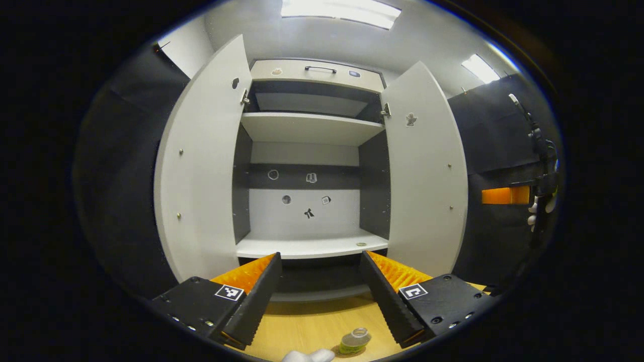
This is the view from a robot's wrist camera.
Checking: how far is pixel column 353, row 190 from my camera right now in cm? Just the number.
71.1
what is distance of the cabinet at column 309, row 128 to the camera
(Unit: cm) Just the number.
52.7
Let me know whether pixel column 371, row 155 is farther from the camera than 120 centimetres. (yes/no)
no
